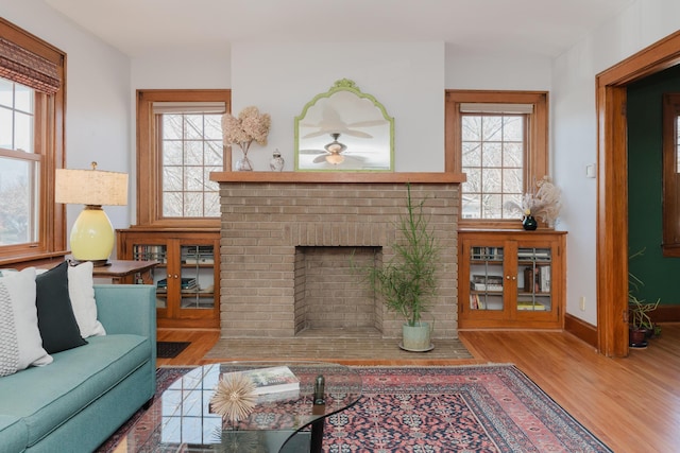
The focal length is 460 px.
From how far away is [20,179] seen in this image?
317cm

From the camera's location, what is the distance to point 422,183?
377 centimetres

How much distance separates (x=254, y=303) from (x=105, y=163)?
180cm

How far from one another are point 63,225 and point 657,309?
5293 millimetres

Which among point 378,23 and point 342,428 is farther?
point 378,23

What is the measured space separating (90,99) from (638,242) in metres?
5.10

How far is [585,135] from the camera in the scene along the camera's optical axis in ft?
12.4

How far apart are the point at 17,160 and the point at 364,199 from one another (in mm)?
2503

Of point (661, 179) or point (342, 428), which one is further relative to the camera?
point (661, 179)

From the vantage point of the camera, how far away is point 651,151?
14.5 feet

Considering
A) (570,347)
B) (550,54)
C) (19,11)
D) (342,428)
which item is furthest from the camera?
(550,54)

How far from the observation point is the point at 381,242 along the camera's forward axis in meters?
3.83

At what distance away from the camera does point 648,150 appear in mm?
4434

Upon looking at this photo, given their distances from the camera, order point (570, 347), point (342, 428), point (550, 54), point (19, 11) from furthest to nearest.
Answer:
point (550, 54), point (570, 347), point (19, 11), point (342, 428)

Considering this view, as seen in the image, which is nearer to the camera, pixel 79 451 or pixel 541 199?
pixel 79 451

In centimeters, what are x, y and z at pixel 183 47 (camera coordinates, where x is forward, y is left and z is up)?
(416, 141, 162)

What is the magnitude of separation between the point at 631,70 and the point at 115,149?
4.18 metres

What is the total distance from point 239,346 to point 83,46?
2.71 metres

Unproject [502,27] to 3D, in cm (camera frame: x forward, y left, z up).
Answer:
(370, -130, 160)

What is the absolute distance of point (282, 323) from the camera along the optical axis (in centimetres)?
381

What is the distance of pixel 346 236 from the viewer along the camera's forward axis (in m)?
3.83

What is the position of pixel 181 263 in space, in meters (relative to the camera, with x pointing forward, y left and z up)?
(4.12, 1.42, -0.33)

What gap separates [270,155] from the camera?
411cm
